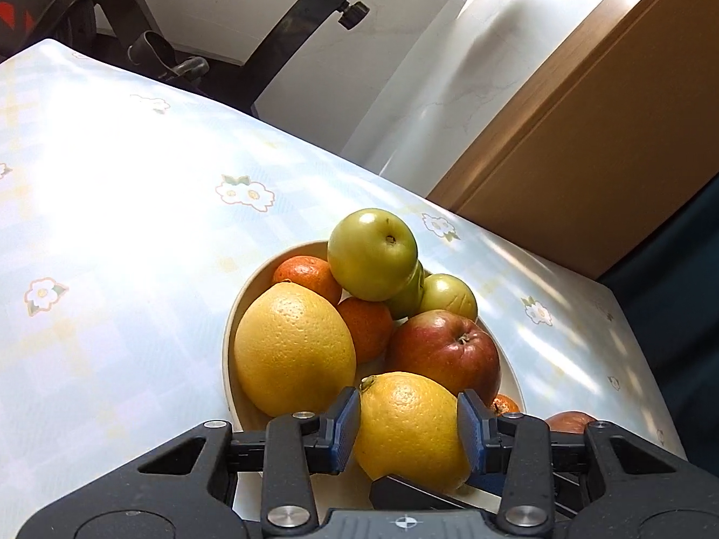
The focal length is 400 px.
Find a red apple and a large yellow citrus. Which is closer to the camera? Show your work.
Red apple: at (440, 345), depth ≈ 20.8 cm
Large yellow citrus: at (293, 340), depth ≈ 15.9 cm
Compare the depths: 15.9 < 20.8
Closer to the camera: large yellow citrus
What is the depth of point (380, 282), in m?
0.202
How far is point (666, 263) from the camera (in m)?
0.579
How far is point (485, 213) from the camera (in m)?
0.497
